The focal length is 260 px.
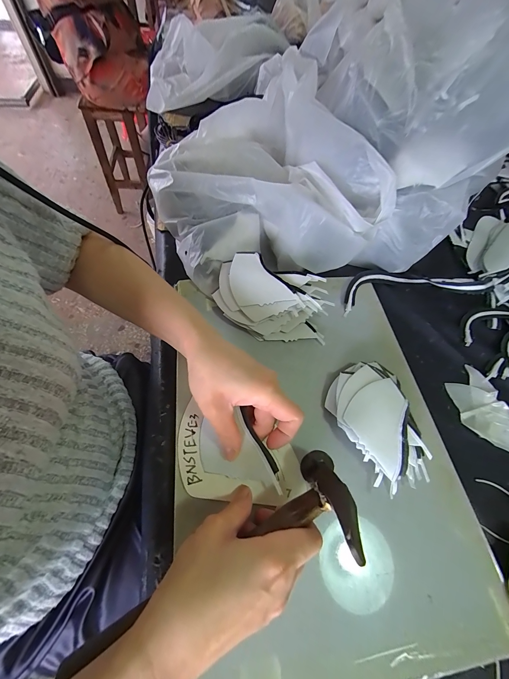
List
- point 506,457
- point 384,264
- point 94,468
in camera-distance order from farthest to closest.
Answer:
1. point 384,264
2. point 506,457
3. point 94,468

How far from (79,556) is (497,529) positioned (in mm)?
431

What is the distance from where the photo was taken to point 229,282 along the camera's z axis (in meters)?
0.326

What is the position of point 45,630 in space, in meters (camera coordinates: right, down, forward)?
(-0.209, 0.290, 0.261)

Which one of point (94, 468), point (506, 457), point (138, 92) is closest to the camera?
point (94, 468)

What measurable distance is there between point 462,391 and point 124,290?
1.430 feet

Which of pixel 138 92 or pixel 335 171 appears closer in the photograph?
pixel 335 171

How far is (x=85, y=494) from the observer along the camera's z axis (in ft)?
0.799

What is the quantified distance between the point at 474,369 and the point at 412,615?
290 millimetres

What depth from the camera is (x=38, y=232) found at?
233 mm

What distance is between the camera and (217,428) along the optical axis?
0.232 metres

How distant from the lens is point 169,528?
235mm

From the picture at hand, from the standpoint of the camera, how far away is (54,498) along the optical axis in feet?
0.715

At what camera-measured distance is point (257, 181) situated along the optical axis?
0.309 m

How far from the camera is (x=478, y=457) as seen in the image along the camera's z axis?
1.008 feet

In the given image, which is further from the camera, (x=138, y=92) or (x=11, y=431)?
(x=138, y=92)

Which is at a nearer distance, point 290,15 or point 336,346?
point 336,346

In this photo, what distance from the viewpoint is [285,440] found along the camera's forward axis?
0.766 ft

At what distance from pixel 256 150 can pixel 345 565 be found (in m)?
0.488

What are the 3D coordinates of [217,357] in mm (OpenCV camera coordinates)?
(-32, 15, 228)

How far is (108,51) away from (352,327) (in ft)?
4.397

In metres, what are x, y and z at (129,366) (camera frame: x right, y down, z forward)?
(-0.194, 0.041, 0.407)

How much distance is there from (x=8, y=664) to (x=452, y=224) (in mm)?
681
